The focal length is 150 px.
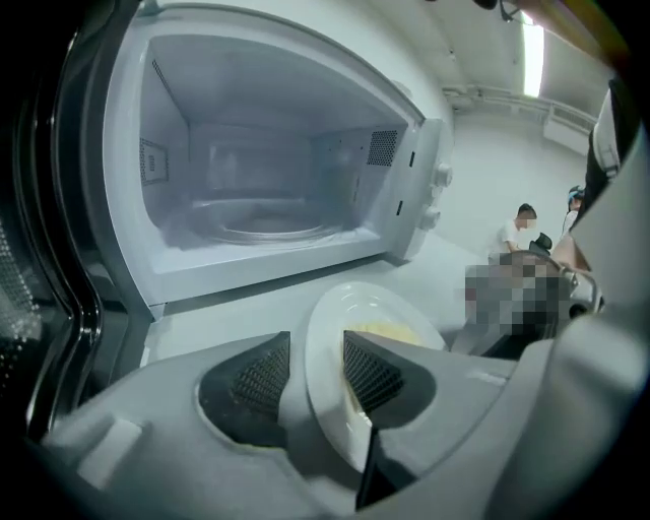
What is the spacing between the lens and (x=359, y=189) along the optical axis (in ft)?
0.830

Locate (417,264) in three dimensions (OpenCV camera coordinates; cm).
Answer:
(20.3, 1.4, 29.3)

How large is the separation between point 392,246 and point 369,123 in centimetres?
21.4

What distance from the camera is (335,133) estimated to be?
0.264m

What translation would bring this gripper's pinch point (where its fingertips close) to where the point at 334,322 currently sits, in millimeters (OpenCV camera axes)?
(4, 8, 28)

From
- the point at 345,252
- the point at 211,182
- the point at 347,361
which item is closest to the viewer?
the point at 347,361

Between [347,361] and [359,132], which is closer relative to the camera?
[347,361]

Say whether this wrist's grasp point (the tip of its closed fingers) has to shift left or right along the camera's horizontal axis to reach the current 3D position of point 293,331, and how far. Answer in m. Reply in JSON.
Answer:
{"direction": "left", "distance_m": 0.034}

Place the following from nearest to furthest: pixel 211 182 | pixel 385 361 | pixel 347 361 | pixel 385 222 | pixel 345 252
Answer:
pixel 385 361 → pixel 347 361 → pixel 345 252 → pixel 385 222 → pixel 211 182

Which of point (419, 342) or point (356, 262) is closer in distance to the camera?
point (419, 342)

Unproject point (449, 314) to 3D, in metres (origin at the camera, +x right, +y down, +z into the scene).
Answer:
(0.185, 0.082, 0.178)

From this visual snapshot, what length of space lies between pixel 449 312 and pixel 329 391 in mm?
202

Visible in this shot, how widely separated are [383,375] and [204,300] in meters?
0.170

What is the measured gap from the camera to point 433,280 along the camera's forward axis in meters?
0.250

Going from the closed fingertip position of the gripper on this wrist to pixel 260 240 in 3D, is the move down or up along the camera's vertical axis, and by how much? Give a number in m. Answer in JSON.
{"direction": "up", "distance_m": 0.073}

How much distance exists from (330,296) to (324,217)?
0.546 feet

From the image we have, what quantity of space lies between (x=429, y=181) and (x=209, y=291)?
1.075 ft

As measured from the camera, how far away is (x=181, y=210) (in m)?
0.206

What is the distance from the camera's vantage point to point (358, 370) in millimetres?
94

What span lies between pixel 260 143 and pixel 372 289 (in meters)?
0.379

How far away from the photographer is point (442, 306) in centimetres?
19.2

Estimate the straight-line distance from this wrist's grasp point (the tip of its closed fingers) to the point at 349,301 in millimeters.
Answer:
49

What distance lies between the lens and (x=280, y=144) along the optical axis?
0.314 m

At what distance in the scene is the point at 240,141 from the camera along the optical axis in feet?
0.878

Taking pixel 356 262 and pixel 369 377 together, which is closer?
pixel 369 377

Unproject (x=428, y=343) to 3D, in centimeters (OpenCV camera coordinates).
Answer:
(11.1, 9.0, 13.0)

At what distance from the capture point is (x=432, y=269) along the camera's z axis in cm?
28.7
